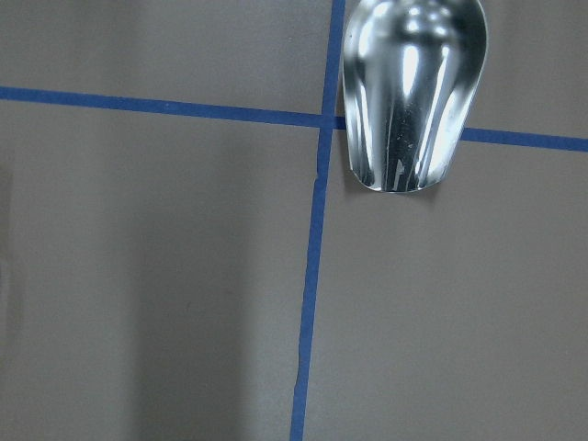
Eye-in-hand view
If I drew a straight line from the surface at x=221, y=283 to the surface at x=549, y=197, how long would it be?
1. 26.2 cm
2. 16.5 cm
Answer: 1.
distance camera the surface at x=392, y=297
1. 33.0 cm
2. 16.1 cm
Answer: 1.
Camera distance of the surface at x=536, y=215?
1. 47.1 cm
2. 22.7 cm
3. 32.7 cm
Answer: 3.
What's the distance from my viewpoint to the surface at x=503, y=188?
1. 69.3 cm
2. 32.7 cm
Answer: 2.
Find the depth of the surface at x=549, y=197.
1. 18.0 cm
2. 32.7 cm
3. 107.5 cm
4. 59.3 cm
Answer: 2.
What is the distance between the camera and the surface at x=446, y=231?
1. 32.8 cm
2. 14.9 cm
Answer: 1.
